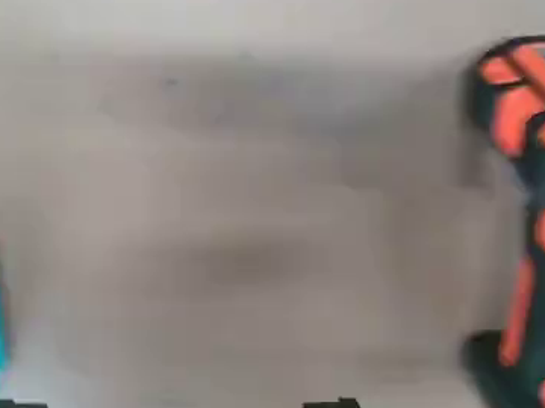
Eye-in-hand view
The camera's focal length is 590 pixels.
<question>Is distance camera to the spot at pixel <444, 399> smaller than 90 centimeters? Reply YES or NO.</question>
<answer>YES</answer>
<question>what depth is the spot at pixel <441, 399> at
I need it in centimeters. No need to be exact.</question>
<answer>about 37 centimeters</answer>
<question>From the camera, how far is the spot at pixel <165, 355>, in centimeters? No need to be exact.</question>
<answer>about 34 centimeters</answer>
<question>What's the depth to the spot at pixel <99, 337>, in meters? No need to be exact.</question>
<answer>about 0.33 meters</answer>
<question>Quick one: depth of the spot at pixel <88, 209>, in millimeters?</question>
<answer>about 309 millimeters</answer>
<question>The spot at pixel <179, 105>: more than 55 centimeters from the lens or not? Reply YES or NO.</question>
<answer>NO</answer>
